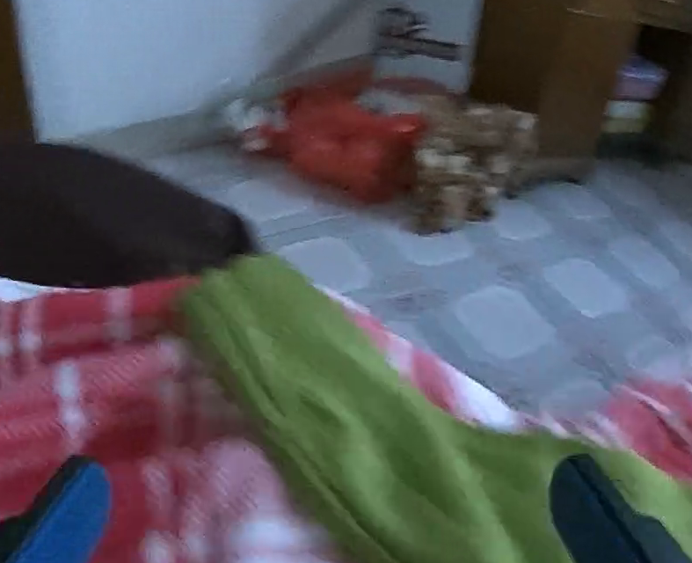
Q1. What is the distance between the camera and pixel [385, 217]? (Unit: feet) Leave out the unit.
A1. 4

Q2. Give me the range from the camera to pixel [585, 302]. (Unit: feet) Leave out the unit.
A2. 4

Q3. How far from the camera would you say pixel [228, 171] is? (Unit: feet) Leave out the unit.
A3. 5

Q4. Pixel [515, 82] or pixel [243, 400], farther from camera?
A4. pixel [515, 82]

